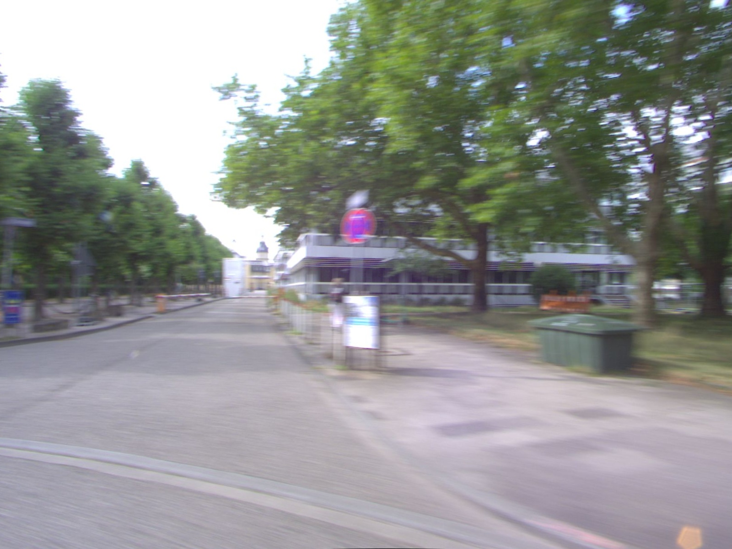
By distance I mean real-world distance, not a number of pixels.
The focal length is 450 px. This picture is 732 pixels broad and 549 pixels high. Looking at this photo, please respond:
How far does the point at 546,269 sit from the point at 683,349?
27.7 meters

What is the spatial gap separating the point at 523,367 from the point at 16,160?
1626 cm

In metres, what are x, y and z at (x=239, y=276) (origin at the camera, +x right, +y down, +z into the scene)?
(-18.70, 0.33, 67.74)

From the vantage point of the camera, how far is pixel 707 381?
19.8 feet

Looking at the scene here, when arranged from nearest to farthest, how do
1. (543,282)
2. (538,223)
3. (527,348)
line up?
(538,223)
(527,348)
(543,282)

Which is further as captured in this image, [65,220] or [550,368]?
[65,220]

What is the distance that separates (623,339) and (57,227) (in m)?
20.7

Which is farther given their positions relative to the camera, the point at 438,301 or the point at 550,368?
the point at 438,301

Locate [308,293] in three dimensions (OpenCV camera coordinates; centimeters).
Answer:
(-444, 147, 3507)

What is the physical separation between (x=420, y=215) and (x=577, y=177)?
40.1 ft

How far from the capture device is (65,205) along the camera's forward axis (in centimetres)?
1967

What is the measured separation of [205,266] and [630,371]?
52772mm

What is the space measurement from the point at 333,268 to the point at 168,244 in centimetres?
1230

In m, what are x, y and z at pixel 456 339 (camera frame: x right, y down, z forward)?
(2.56, 1.76, 12.49)

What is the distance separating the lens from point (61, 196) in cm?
2028

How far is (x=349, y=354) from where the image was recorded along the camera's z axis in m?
9.70

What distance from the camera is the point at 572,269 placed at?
40072 millimetres

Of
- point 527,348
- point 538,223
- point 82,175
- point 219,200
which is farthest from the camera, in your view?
point 82,175

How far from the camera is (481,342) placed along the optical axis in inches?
460

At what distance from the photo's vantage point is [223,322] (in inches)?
768

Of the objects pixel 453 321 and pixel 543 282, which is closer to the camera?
pixel 453 321

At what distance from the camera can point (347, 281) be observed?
134 ft

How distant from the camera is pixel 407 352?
32.8 feet
